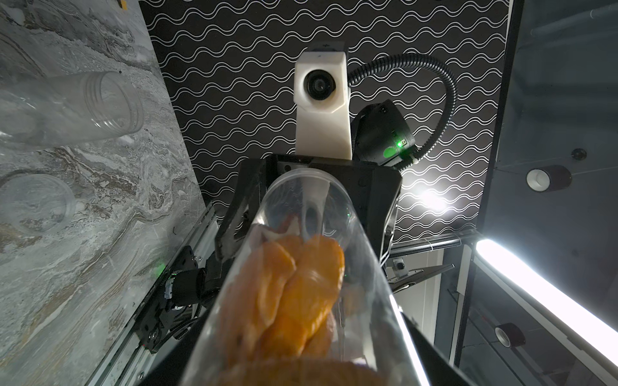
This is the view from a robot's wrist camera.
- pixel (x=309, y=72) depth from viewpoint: 15.0 cm
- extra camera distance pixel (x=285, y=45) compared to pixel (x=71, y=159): 28.1 cm
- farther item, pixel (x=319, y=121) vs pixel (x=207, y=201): pixel (x=207, y=201)
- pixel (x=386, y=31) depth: 56.8 cm
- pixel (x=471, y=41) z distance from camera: 58.6 cm
